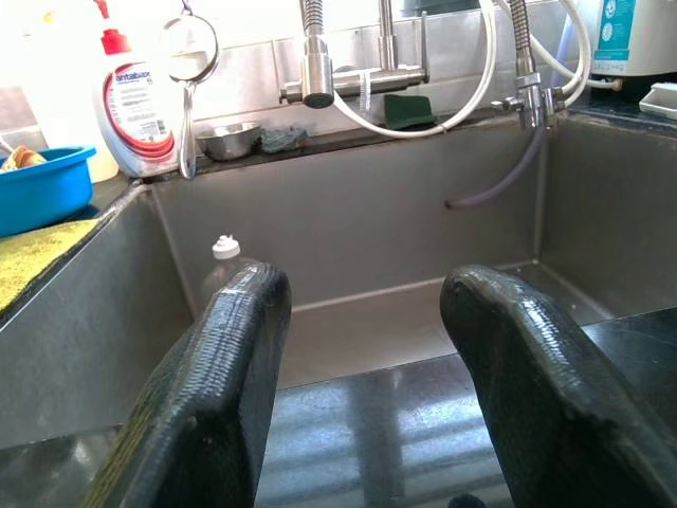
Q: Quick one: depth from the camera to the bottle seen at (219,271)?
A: Roughly 46.3 cm from the viewpoint.
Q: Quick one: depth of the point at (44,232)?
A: Roughly 35.3 cm from the viewpoint.
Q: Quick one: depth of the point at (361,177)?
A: Roughly 54.3 cm from the viewpoint.
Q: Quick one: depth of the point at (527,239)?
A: Roughly 61.3 cm from the viewpoint.
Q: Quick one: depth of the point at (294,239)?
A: Roughly 56.5 cm from the viewpoint.
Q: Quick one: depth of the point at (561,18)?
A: Roughly 53.7 cm from the viewpoint.
